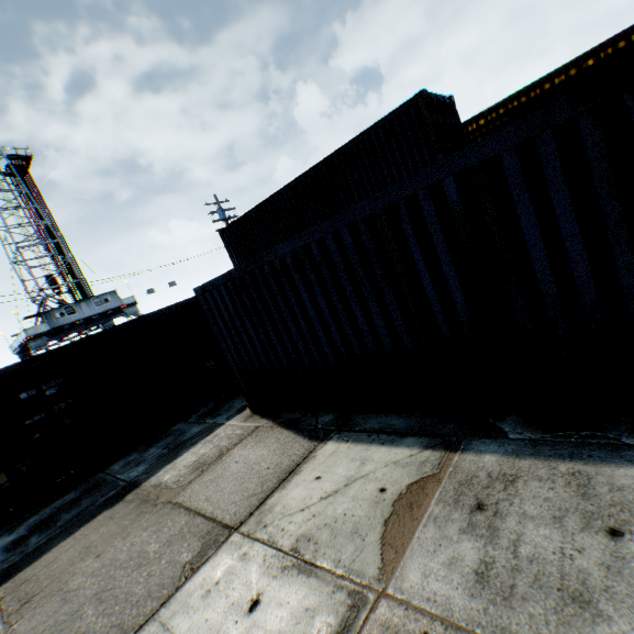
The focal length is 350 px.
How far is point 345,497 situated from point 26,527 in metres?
6.82

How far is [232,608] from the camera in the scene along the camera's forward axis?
3.12 meters

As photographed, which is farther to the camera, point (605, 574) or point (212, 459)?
point (212, 459)

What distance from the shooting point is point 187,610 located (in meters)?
3.30

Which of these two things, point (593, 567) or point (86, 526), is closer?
point (593, 567)

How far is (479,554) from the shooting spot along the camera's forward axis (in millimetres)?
2653

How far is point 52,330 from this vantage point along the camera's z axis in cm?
3446

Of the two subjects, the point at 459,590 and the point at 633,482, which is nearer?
the point at 459,590

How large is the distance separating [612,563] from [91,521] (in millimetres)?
7032

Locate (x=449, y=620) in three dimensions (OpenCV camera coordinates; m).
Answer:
(0.89, 2.04, 2.31)

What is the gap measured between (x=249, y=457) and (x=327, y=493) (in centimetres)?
213

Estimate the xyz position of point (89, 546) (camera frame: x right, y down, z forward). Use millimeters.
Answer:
(-3313, 3367, 5164)

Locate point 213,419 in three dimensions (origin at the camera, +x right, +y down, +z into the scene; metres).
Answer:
(-2.50, 2.51, 8.57)

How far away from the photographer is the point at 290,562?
3347 millimetres

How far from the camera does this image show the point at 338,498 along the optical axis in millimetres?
3941

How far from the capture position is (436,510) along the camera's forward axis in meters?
3.22

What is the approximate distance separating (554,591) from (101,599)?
453 centimetres

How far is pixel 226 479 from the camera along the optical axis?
541 centimetres

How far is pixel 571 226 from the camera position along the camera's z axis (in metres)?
3.21

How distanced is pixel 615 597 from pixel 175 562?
4125mm

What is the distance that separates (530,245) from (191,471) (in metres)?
6.17

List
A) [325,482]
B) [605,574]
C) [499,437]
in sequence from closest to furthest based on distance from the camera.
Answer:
[605,574]
[499,437]
[325,482]

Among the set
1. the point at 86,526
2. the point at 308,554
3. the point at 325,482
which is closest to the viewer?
the point at 308,554
